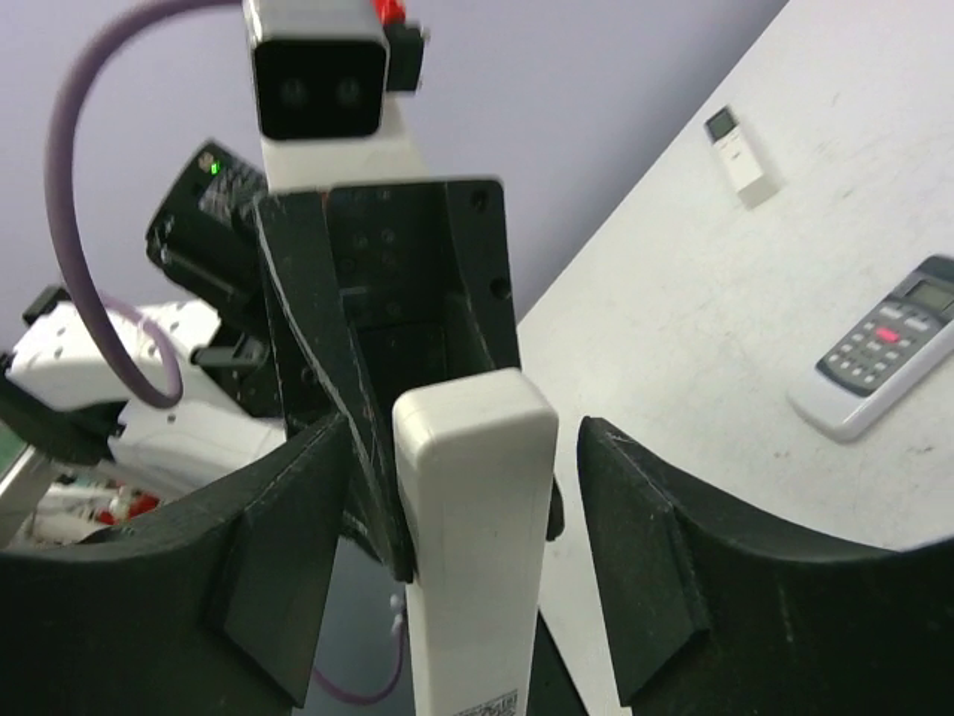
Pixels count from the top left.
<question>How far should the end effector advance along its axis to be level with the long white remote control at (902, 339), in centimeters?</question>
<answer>The approach depth from the fingertips to the long white remote control at (902, 339) is about 15.4 cm.</answer>
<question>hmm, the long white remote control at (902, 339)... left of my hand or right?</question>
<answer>In this image, the long white remote control at (902, 339) sits on the gripper's right.</answer>
